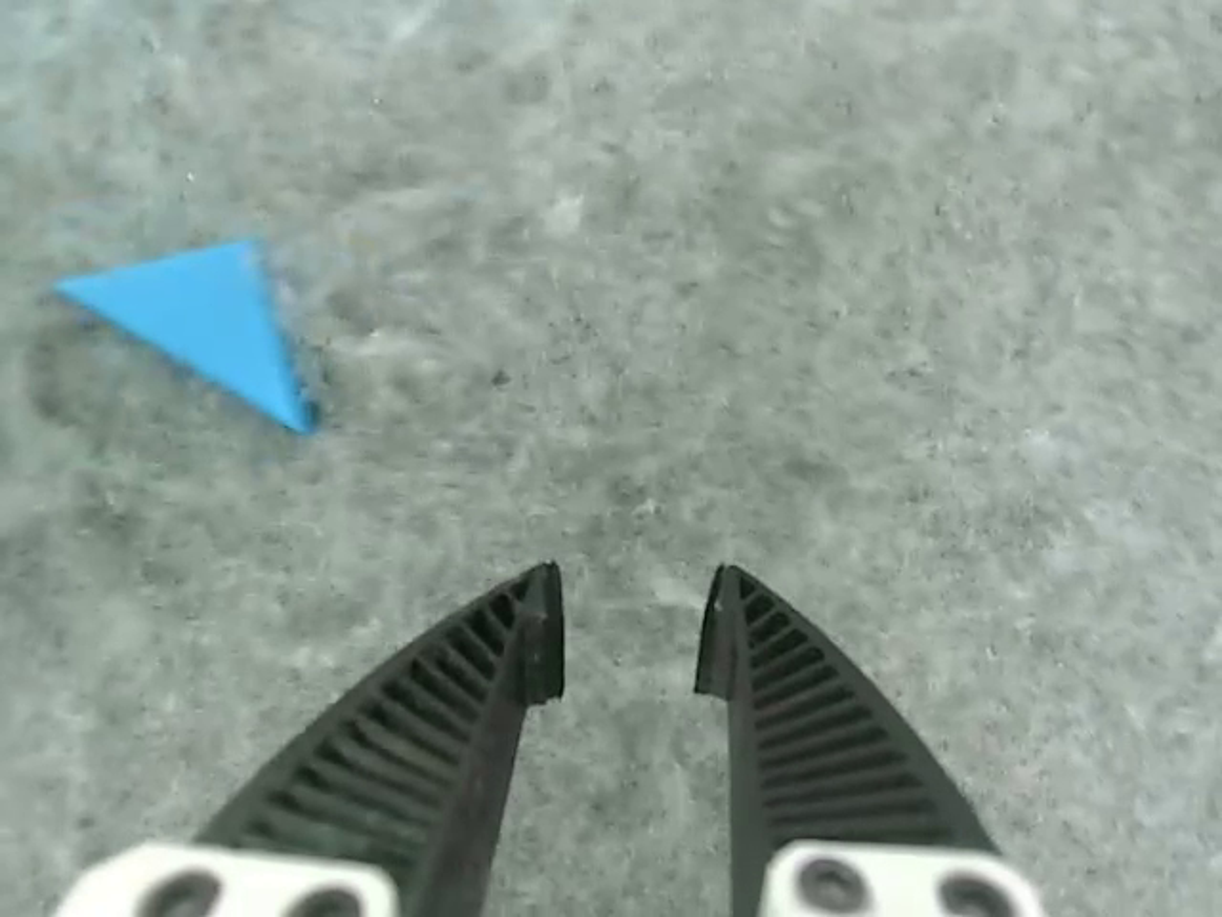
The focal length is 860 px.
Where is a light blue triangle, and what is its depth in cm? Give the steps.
Location: (201, 325)
Opposite edges: (181, 361), (251, 243)
Size in the image = √((251 − 181)² + (361 − 243)²) = 137 px
True size ≈ 2.3 cm
Depth = focal length × true size ÷ size in the image = 860 × 2.3 ÷ 137 = 14.4 cm
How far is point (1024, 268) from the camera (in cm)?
18.8
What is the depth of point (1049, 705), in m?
0.180
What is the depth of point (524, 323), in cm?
16.4
